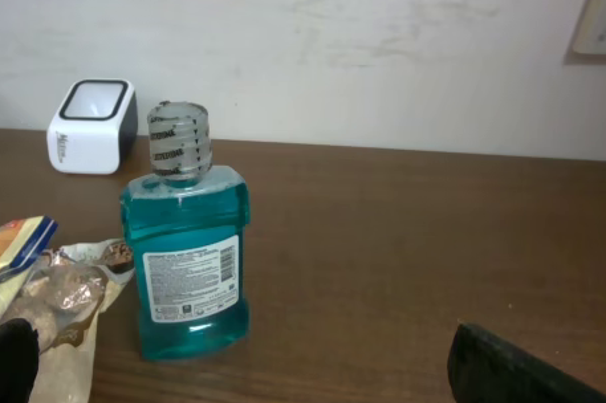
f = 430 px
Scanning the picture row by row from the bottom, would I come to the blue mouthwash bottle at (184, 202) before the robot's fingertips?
no
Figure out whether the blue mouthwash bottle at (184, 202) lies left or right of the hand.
left
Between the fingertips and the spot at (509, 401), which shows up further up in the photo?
the fingertips
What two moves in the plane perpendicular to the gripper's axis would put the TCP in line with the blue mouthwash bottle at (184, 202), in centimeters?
3.2 centimeters left, 3.6 centimeters down
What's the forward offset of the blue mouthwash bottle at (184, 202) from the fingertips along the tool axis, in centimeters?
14.1 centimeters
